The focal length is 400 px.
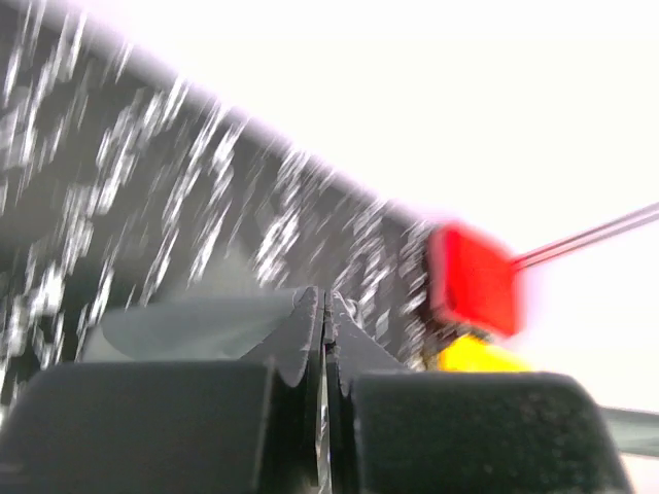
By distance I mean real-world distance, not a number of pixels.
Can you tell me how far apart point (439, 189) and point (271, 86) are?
39.8cm

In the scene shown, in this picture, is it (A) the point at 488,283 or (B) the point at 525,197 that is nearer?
(B) the point at 525,197

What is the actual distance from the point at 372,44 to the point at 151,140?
1.232 feet

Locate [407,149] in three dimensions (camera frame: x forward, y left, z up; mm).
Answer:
(761, -144, 192)

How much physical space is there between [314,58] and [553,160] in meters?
0.478

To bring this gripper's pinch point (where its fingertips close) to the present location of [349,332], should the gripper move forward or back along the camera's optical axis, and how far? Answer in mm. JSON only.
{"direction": "back", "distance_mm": 52}

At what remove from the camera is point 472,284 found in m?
0.900

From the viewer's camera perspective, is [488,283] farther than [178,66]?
Yes

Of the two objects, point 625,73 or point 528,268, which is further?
point 528,268

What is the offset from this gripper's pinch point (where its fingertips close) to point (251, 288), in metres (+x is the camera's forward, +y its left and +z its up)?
(0.492, 0.125, -0.041)

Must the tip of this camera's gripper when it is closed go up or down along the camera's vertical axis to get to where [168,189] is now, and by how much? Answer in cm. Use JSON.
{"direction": "up", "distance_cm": 11.4}

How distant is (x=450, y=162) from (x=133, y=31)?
0.585 meters

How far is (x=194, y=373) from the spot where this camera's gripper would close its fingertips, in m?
0.110

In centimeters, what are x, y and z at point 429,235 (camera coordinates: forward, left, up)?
(97.6, -24.0, 3.8)

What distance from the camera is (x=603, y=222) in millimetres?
883

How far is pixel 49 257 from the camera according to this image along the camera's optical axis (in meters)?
0.484

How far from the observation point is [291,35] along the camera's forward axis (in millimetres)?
593

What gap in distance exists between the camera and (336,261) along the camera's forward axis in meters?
0.783

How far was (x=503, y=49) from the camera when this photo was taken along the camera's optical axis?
581mm

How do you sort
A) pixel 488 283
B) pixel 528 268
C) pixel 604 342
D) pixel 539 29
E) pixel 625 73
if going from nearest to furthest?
pixel 539 29 → pixel 625 73 → pixel 604 342 → pixel 488 283 → pixel 528 268

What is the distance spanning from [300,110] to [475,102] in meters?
0.297

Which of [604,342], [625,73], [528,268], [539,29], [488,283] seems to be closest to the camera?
[539,29]

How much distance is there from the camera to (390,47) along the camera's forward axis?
1.950 ft

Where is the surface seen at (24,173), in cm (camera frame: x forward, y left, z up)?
(50.5, 39.1, 9.9)

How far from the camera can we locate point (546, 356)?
0.906m

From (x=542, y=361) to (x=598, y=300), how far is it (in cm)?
18.3

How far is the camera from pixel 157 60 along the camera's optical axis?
649 mm
